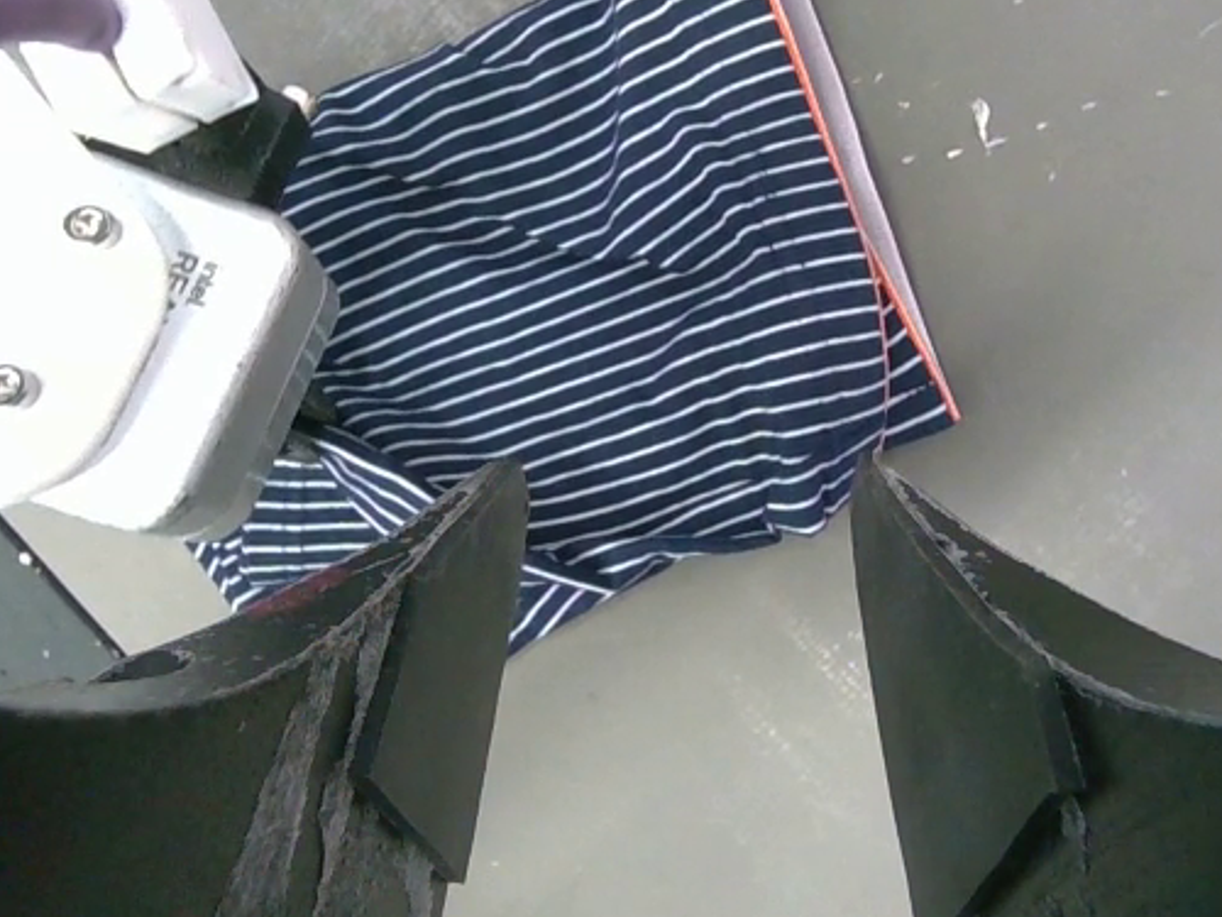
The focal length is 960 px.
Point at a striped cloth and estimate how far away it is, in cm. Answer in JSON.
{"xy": [582, 218], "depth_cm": 26.2}
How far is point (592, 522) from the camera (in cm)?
27.3
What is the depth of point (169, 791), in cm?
5.1
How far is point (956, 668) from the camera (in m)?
0.091
